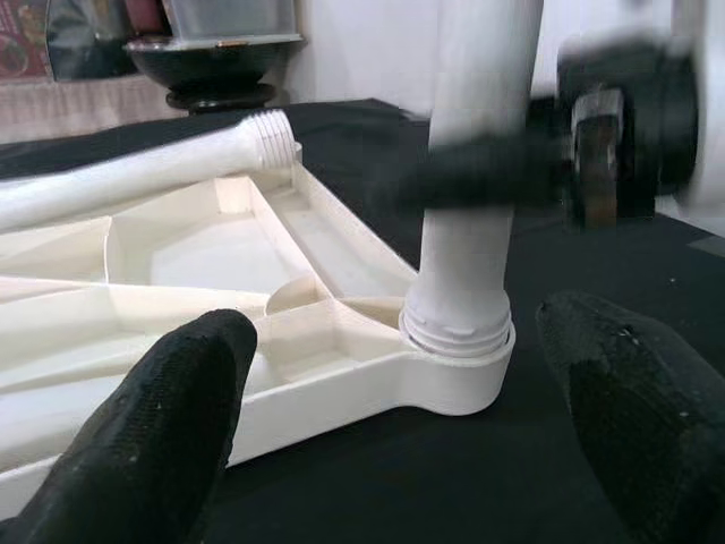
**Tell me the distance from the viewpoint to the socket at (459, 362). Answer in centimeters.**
Around 20.6 cm

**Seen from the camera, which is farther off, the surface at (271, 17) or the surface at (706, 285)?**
The surface at (271, 17)

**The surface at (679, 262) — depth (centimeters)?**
Around 36.4 cm

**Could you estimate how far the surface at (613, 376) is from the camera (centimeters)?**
Around 7.1 cm

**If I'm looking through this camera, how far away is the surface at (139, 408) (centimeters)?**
Around 6.3 cm

